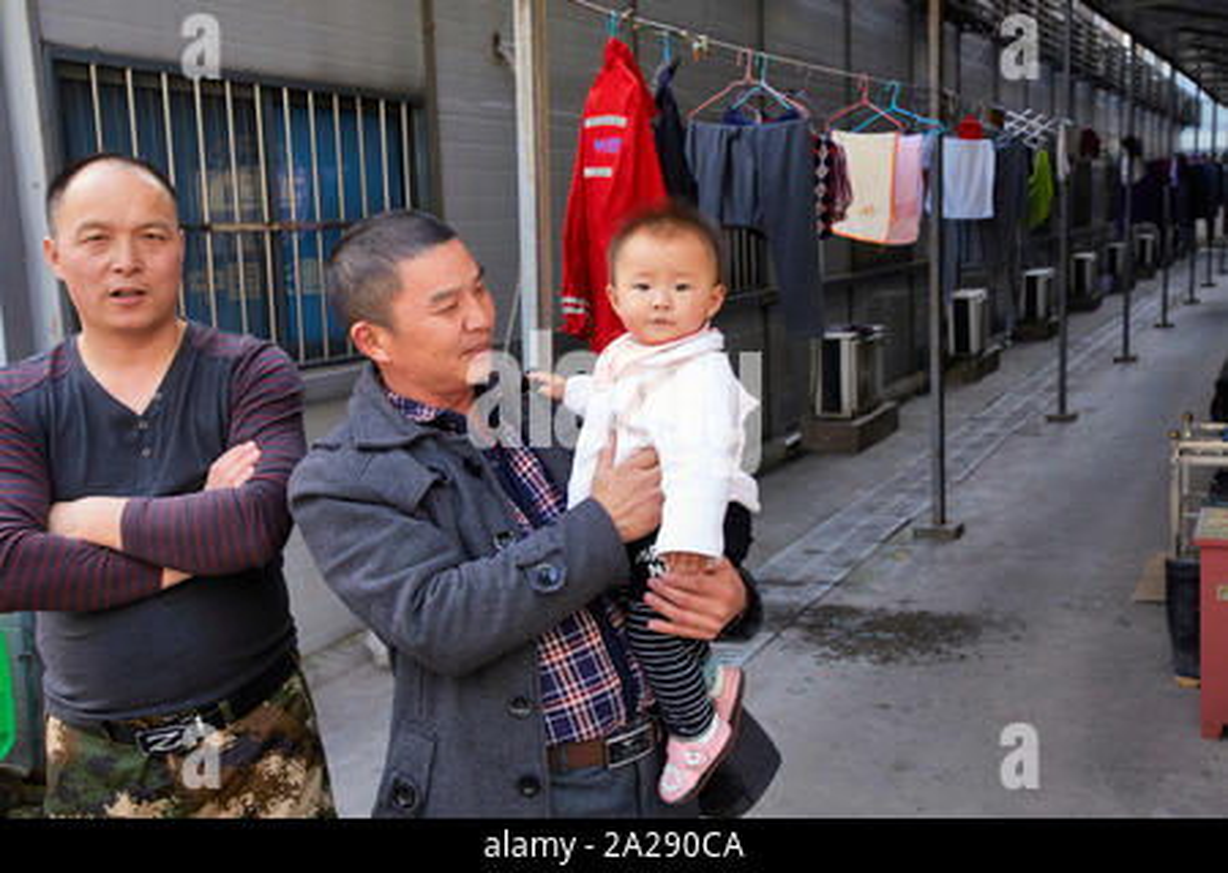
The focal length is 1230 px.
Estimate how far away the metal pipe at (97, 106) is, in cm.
430.3
